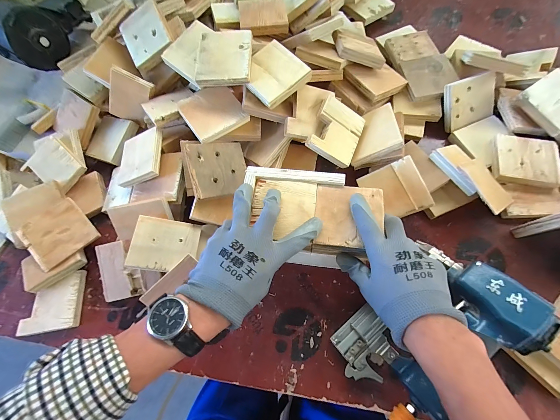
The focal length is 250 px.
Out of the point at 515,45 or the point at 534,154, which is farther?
the point at 515,45

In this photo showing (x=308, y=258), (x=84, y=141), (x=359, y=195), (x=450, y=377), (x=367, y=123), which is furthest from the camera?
(x=84, y=141)

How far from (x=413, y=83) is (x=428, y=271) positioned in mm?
359

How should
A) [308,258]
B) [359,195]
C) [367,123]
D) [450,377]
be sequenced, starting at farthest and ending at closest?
1. [367,123]
2. [308,258]
3. [359,195]
4. [450,377]

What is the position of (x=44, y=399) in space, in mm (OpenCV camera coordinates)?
(-189, 152, 199)

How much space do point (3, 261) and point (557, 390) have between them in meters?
0.845

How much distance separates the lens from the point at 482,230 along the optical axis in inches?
15.79

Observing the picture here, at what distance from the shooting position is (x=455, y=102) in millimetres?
434

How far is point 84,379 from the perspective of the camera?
0.210 metres

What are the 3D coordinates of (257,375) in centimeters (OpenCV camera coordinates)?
(-3.1, 23.0, 34.3)

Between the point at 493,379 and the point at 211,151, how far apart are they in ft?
1.388

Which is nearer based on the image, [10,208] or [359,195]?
[359,195]

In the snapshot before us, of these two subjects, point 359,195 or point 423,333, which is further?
point 359,195

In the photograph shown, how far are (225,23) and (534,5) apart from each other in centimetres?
69.8

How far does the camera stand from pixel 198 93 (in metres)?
0.416

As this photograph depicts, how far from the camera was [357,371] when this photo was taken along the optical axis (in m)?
0.319

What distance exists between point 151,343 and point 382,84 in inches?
20.25

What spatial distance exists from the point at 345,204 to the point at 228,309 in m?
0.199

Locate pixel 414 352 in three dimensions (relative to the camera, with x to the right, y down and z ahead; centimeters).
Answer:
(13.2, 14.0, 24.3)

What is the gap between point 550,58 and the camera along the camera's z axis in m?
0.455

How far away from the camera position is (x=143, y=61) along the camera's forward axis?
0.442m

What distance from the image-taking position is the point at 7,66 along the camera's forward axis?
631mm

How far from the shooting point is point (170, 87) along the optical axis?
0.473 metres
